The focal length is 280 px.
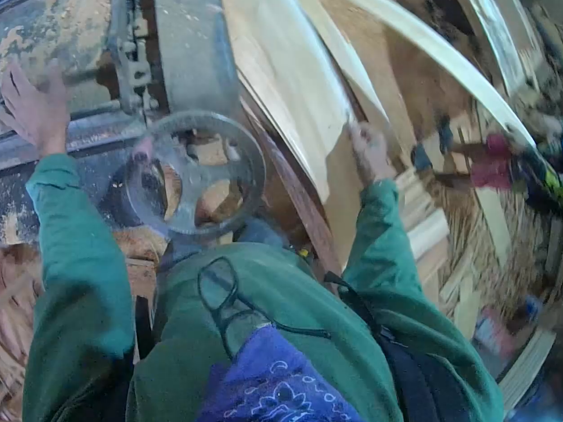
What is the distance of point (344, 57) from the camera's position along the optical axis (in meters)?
1.225

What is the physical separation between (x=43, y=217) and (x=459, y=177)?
2.166 m

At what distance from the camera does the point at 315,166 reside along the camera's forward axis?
569 mm

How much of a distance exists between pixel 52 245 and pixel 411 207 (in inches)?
53.42

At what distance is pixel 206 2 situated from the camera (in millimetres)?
344

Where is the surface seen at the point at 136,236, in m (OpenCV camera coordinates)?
(-0.650, 0.131, 1.131)

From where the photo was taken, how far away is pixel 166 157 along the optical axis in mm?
382

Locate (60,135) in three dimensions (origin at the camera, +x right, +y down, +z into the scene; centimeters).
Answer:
(-30.3, -10.0, 28.3)

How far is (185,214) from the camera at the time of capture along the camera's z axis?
1.444 ft

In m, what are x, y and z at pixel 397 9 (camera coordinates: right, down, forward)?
(0.546, -0.804, 0.864)

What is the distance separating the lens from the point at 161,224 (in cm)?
42.0

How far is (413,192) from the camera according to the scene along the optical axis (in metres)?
1.251

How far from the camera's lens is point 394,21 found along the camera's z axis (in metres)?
0.859

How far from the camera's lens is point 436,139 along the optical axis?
1608mm

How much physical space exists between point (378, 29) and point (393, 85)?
13.13 inches
